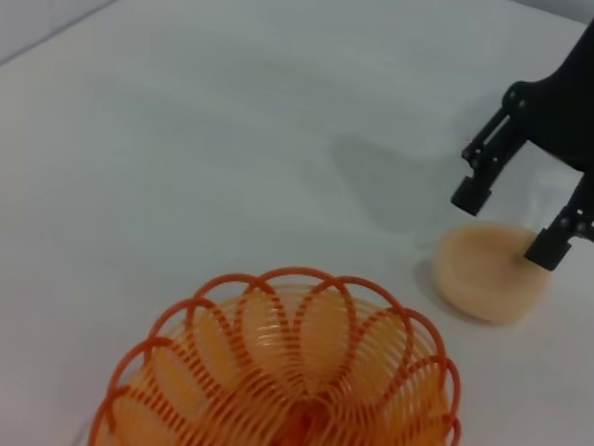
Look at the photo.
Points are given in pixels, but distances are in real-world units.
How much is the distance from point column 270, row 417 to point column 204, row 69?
326mm
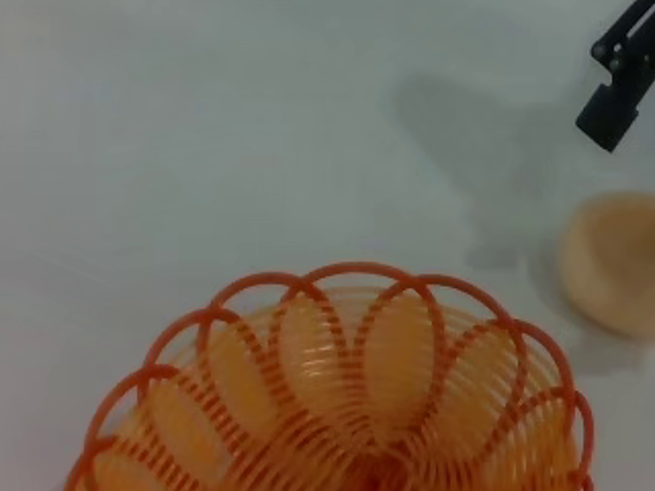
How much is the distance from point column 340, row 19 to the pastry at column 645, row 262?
217mm
